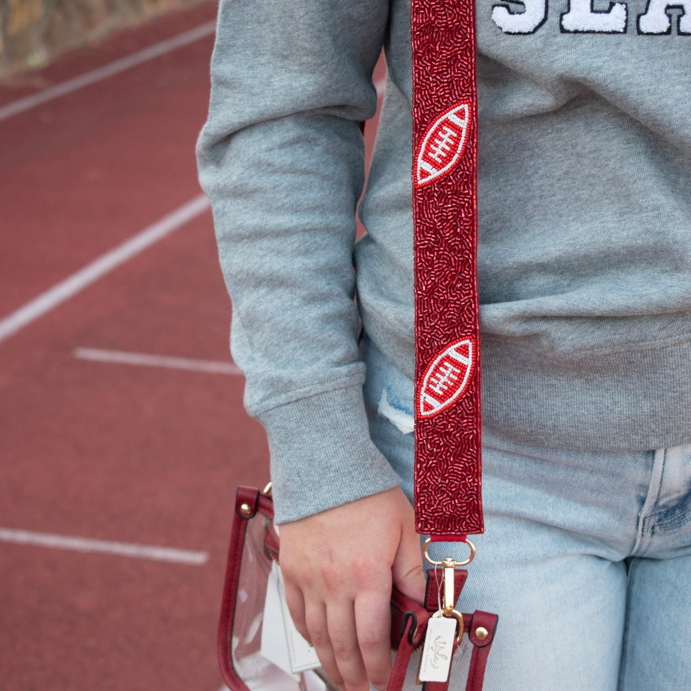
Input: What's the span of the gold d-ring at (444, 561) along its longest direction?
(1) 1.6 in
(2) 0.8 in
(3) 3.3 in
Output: 1
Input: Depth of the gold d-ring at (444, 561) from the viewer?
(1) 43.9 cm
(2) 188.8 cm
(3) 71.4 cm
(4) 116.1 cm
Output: 4
